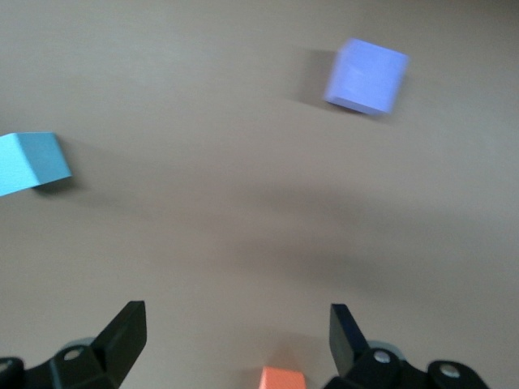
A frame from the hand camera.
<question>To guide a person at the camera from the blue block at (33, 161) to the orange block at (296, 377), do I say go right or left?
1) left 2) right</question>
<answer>2</answer>
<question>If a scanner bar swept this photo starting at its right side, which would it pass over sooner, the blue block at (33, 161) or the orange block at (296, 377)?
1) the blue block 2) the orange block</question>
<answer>2</answer>
